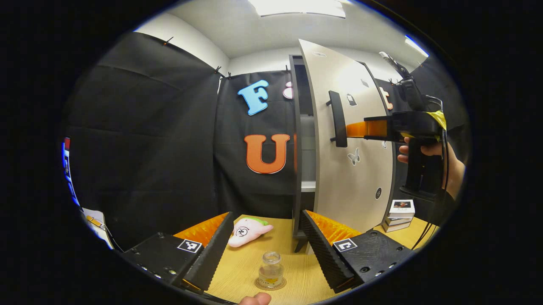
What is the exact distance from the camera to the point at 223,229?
0.339 ft

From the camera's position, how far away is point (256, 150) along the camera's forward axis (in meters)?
0.888

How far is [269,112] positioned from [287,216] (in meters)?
0.817

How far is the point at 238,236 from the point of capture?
445 mm

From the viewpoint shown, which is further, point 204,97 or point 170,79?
point 204,97

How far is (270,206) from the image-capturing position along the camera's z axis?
821 millimetres

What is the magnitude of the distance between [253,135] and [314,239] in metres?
0.862

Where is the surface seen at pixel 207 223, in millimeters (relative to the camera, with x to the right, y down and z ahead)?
(-61, 77, 106)

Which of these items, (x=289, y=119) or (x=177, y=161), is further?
(x=289, y=119)

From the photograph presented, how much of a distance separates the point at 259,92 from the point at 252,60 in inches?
43.74

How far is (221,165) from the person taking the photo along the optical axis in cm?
90.2

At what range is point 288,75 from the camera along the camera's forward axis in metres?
0.976

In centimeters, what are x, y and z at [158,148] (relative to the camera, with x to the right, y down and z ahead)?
(-64.3, -3.3, 59.0)

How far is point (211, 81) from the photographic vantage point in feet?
2.861

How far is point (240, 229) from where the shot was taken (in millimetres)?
478

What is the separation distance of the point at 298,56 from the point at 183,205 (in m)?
1.120

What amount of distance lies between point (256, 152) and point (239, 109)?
1.361 ft

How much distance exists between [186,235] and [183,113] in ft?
2.886

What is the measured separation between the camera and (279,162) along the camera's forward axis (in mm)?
837

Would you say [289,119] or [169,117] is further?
[289,119]

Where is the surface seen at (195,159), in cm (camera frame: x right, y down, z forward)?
(-48.4, 4.1, 78.4)
